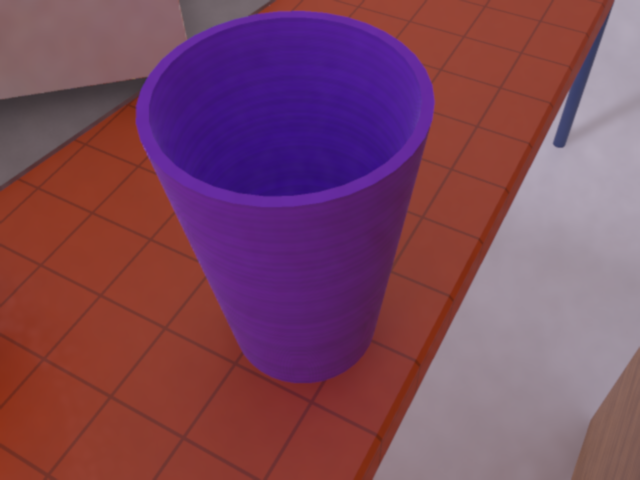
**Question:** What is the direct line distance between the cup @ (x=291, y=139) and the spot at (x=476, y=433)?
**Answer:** Around 98.8 centimetres

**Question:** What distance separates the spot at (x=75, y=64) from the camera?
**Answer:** Around 30.1 centimetres

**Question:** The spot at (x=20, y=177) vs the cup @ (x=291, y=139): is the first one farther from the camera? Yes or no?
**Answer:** Yes

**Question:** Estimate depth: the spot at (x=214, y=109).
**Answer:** Around 19.7 centimetres

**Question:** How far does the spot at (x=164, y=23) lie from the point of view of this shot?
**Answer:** Around 29.5 centimetres

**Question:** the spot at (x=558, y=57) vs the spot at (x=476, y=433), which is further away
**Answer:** The spot at (x=476, y=433)

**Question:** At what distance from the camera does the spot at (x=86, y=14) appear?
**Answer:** Around 28.4 centimetres

